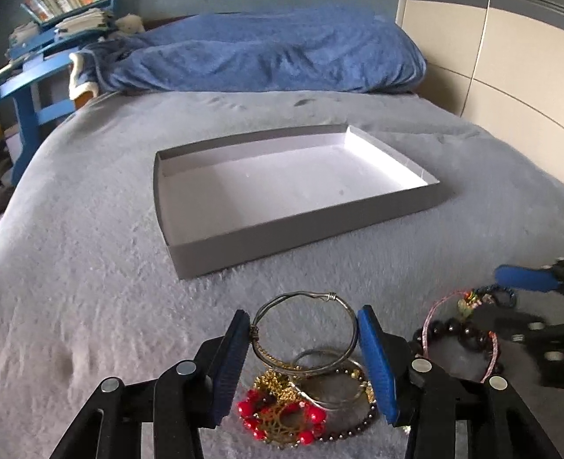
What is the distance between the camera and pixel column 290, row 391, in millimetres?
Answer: about 134 mm
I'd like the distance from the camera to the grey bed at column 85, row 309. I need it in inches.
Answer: about 6.6 in
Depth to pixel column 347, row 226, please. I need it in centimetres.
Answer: about 24.1 cm
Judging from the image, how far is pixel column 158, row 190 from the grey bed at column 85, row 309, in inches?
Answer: about 5.3 in
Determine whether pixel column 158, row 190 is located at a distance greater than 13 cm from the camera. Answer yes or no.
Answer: yes
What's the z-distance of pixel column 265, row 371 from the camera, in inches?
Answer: about 5.8 in
